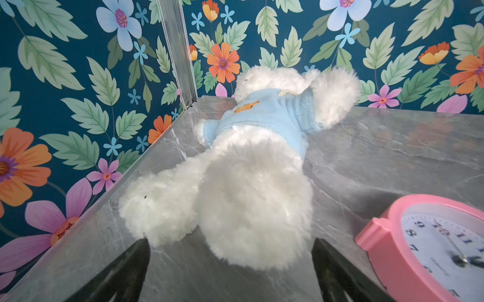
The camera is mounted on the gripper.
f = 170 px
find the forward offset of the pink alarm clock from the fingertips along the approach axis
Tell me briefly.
Roughly 2.7 centimeters ahead of the tips.
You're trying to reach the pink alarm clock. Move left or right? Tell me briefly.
The pink alarm clock? right.
